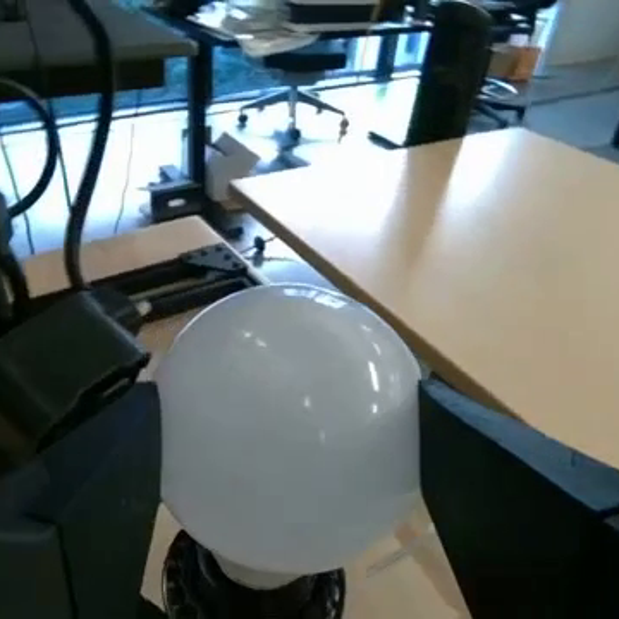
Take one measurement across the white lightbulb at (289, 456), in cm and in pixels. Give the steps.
True size ≈ 5.4 cm
Endpoints: (289, 284), (289, 573)
Size in pixels = 573 - 284 = 289 px
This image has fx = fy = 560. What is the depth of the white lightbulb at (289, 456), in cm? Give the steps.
Depth = focal length × true size / size in pixels = 560 × 5.4 / 289 = 10.5 cm
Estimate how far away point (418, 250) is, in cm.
76.1
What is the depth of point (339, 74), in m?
3.599
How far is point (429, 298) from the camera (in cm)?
67.0
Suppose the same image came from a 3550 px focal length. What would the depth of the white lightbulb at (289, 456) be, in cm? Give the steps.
Depth = focal length × true size / size in pixels = 3550 × 5.4 / 289 = 66.3 cm
